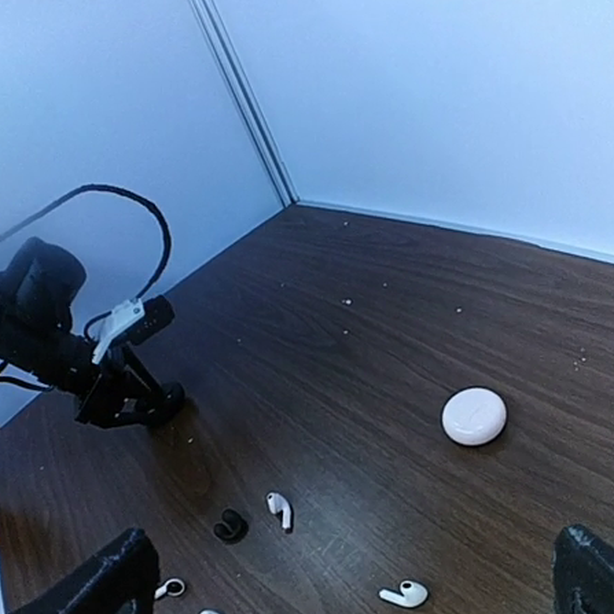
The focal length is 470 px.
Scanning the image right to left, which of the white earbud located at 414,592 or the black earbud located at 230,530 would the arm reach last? the black earbud
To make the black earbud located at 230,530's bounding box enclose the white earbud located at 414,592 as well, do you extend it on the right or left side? right
